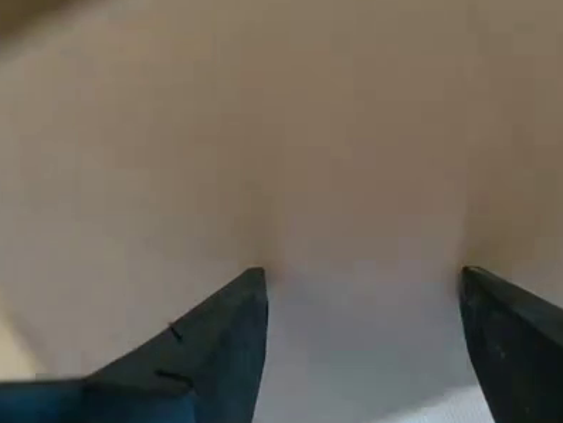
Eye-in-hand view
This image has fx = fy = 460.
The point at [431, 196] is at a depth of 11.1cm.
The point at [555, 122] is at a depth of 10.3cm.
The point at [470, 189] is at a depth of 10.9cm.
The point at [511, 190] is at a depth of 10.8cm.
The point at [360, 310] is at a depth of 12.3cm.
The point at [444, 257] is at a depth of 11.5cm.
